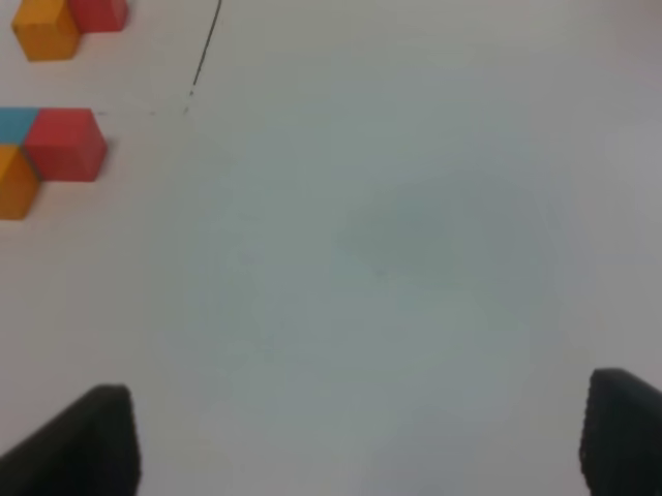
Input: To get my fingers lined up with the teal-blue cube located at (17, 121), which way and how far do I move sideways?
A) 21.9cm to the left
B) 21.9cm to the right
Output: A
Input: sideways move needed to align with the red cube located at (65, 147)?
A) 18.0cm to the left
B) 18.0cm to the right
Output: A
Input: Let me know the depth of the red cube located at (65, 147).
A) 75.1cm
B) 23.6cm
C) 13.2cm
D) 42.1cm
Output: D
